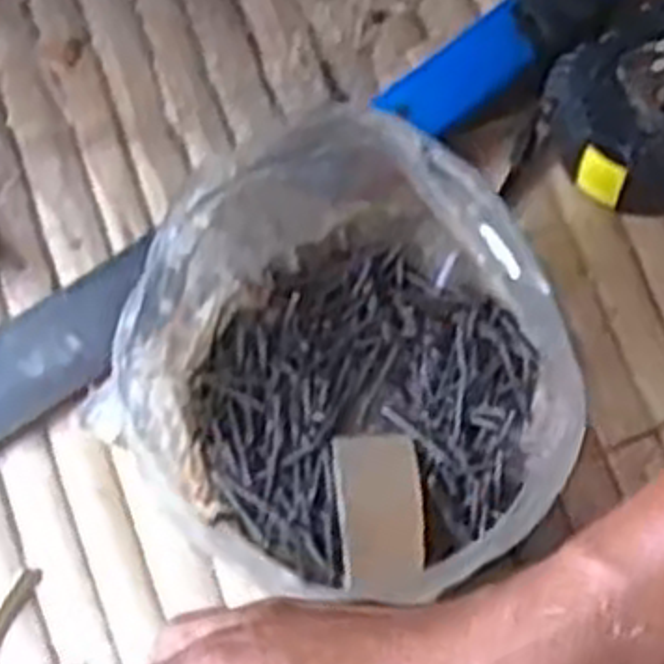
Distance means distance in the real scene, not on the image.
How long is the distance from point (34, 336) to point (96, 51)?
140 mm

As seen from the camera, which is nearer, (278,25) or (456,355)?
(456,355)

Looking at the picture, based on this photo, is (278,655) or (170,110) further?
(170,110)

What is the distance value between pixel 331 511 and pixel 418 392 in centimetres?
6.2

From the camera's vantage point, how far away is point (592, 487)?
0.56 meters

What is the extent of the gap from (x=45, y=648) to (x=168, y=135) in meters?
0.23

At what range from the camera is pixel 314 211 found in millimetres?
546

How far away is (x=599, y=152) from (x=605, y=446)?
12.1cm

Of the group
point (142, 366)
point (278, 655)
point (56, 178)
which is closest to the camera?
point (278, 655)

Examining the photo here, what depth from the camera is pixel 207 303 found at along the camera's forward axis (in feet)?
1.82

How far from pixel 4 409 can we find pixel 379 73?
0.723ft

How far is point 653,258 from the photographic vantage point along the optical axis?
591 mm

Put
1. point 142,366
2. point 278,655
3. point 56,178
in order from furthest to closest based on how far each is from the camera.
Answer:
point 56,178 → point 142,366 → point 278,655

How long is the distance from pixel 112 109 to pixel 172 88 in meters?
0.03

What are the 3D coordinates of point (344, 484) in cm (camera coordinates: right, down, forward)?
(0.5, 6.0, 53.3)

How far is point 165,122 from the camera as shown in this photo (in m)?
0.63

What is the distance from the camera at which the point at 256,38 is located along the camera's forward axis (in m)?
0.64

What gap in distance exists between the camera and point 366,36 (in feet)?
2.09

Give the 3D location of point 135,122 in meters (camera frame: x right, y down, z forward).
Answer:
(-0.086, -0.091, 0.628)

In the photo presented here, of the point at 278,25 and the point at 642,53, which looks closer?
the point at 642,53

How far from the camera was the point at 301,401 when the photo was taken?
1.831 feet

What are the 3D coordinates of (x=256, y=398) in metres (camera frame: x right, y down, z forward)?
(-0.030, 0.027, 0.561)

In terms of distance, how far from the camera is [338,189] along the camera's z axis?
53.9cm
